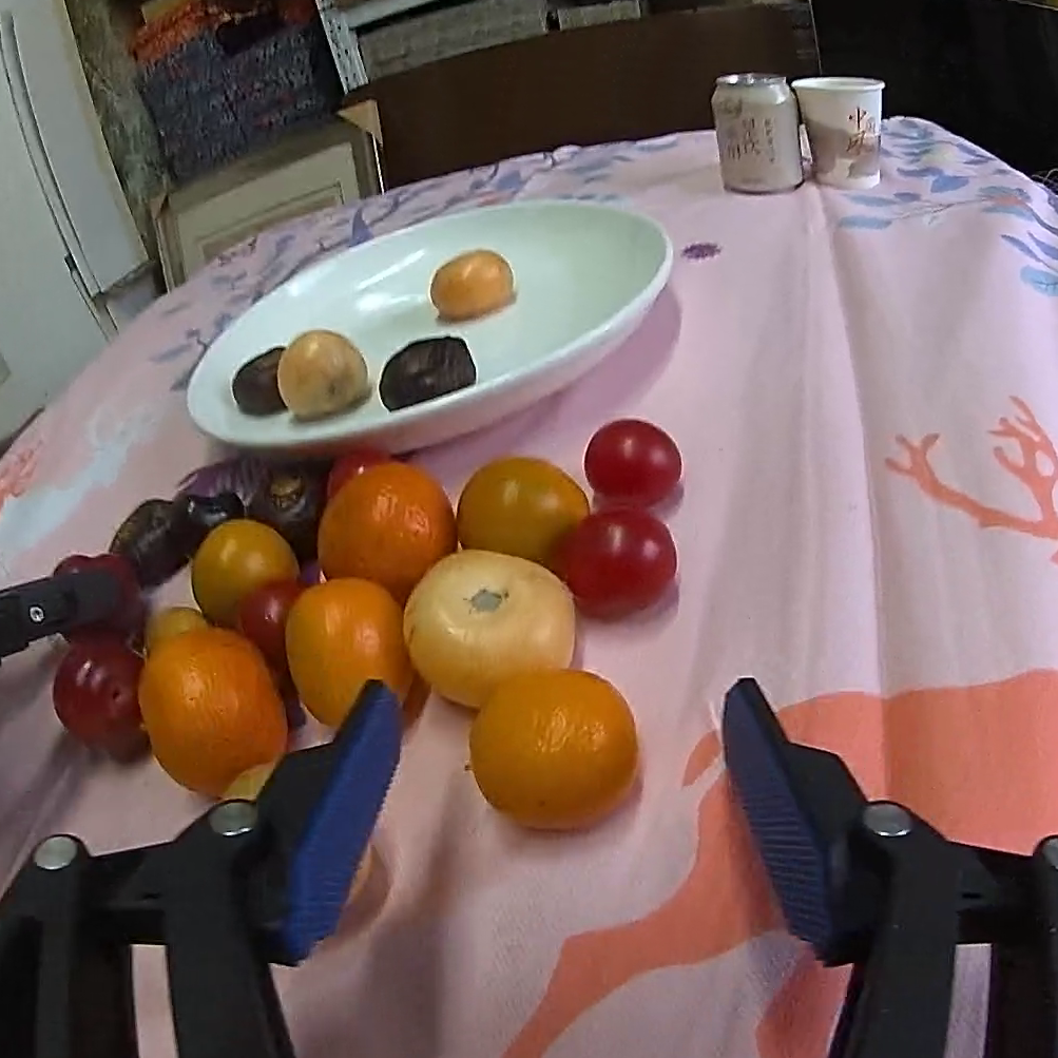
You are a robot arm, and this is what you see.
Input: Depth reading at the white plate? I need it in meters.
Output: 0.334 m
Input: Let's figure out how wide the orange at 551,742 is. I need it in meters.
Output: 0.036 m
